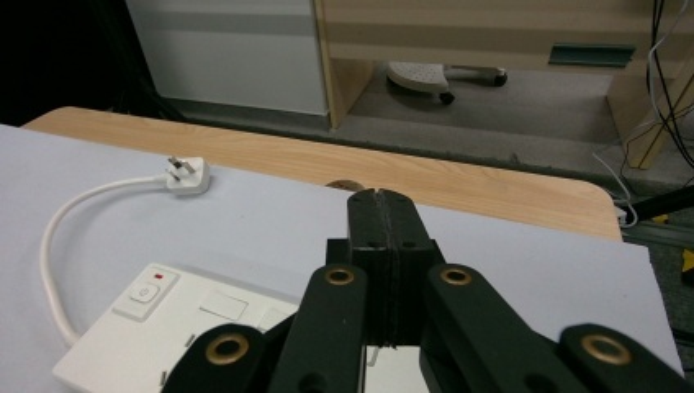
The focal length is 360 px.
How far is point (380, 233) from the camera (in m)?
0.087
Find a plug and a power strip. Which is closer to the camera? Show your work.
Plug: pixel (189, 169), depth ≈ 33.9 cm
Power strip: pixel (174, 303), depth ≈ 23.1 cm
Comparison: 23.1 < 33.9
Answer: power strip
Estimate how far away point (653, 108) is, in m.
1.173
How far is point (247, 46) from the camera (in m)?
1.398
